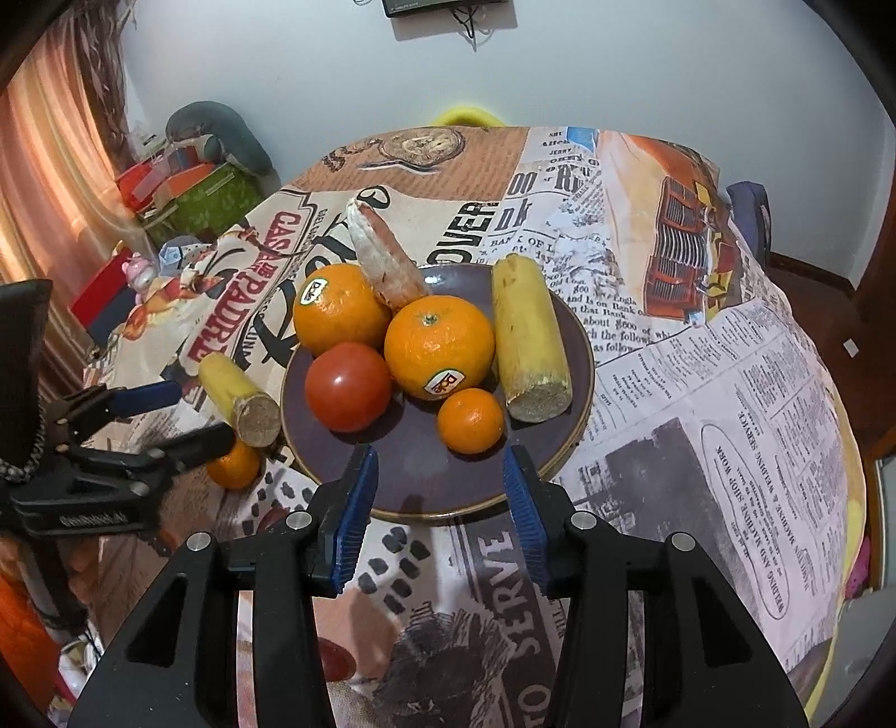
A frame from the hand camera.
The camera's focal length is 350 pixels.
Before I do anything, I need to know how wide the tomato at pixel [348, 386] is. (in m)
Probably around 0.050m.
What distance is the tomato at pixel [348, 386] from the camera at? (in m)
0.172m.
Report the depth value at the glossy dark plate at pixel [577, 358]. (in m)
It's 0.190m away.
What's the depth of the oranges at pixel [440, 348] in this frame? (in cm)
Its depth is about 17.4cm.
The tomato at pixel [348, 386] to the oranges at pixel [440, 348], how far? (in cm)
Around 5.1cm, point to point.
